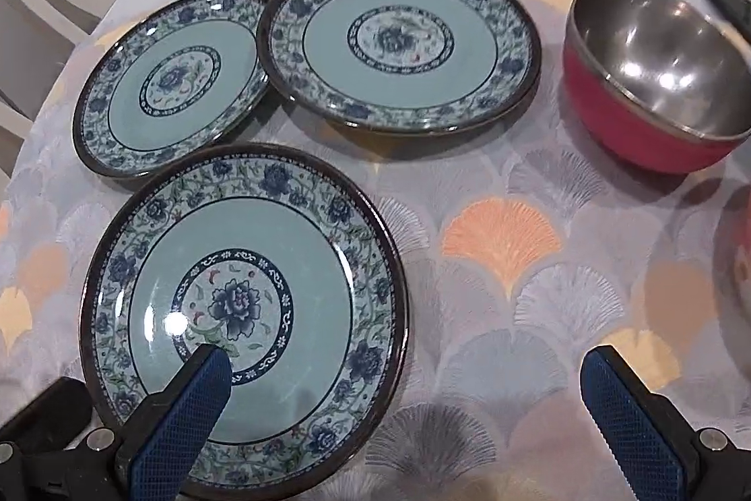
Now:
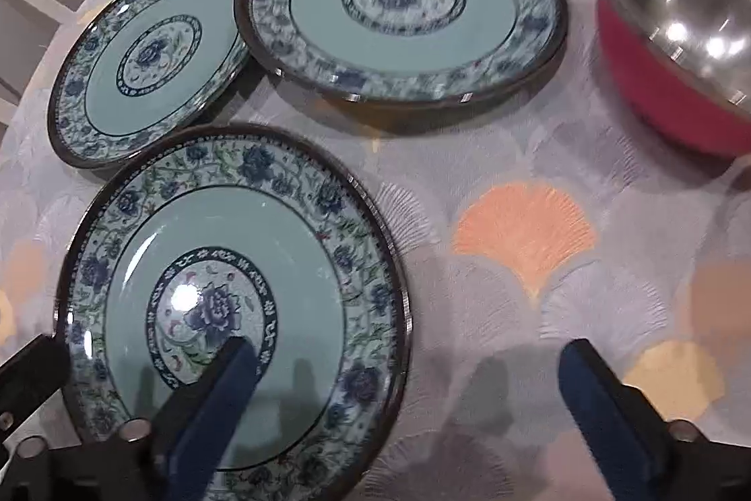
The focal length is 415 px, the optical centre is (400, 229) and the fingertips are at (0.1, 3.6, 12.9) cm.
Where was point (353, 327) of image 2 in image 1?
[359, 314]
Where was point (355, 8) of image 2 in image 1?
[359, 49]
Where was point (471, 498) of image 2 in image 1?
[460, 463]
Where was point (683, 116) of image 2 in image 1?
[636, 143]
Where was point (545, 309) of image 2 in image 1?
[519, 300]
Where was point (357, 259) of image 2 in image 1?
[362, 259]
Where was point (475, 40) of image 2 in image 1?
[461, 79]
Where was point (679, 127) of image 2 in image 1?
[632, 152]
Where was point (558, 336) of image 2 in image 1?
[529, 323]
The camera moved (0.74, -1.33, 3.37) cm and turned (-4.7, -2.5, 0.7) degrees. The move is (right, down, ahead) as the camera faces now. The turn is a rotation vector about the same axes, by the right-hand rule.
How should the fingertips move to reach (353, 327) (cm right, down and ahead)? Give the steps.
Same point in image 1: (359, 314)
Lens distortion: small
With the camera's turn undone = (359, 314) rotated by (4.7, 2.5, -0.7) degrees = (378, 279)
Disparity in y = 279 − 327 = -48 px
Pixels from centre = 279 − 229 = 50 px
Depth = (focal length × move down − pixels from centre × move ahead) / disparity = (415 × (-1.33) − 50 × 3.37) / (-48) = (-551.95 − 168.5) / (-48) = -720.45 / (-48) = 15.0 cm
Right of the camera = (x − centre x) × depth / focal length = (353 − 400) × 15.0 / 415 = -1.7 cm
Down from the camera = (y − centre y) × depth / focal length = (327 − 229) × 15.0 / 415 = 3.5 cm
Offset = (right, down, depth) − fingertips = (-1.7, 3.5, 15.0) − (0.1, 3.6, 12.9) = (-1.8, -0.1, 2.1) cm
Between the fingers? no
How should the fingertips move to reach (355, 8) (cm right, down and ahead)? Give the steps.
Same point in image 1: (359, 49)
Lens distortion: too large to triangulate
Depth by eye ≈ 19.7 cm
Right of the camera ≈ -2.4 cm
Down from the camera ≈ -11.7 cm
Offset = (right, down, depth) − fingertips = (-2.4, -11.7, 19.7) − (0.1, 3.6, 12.9) = (-2.5, -15.3, 6.8) cm
Between the fingers? no
